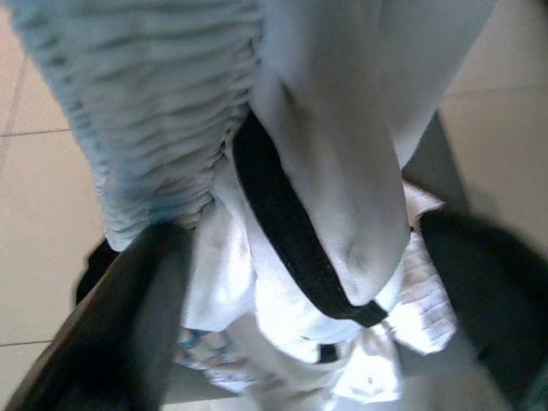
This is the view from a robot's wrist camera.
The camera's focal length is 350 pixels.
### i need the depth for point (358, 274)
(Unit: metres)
Point (358, 274) sits about 0.100 metres away.

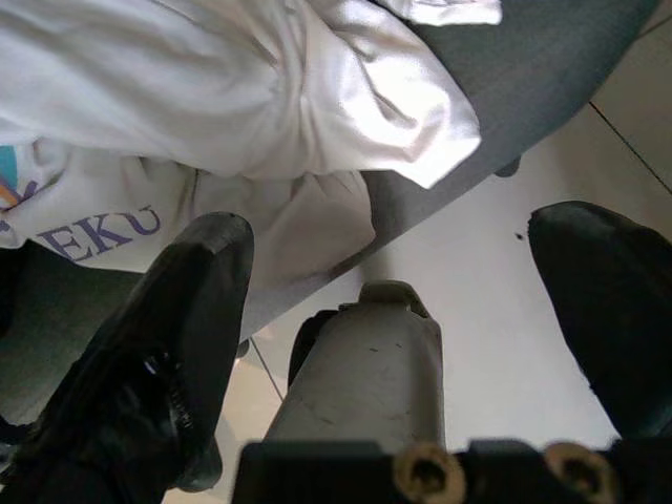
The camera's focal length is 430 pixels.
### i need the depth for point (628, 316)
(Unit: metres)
Point (628, 316) sits about 0.069 metres away.

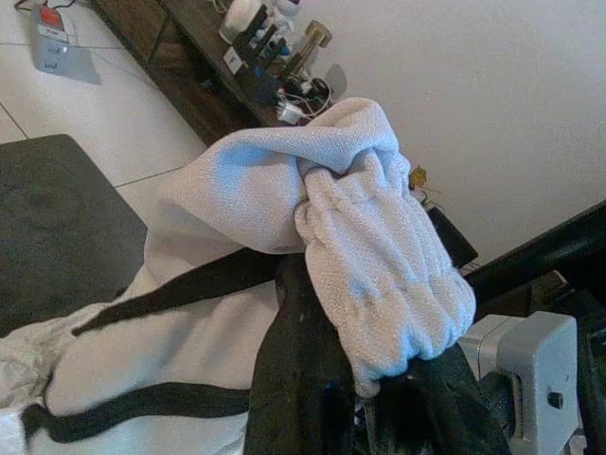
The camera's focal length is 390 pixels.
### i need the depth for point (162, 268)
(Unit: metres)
Point (162, 268) sits about 0.126 metres away.

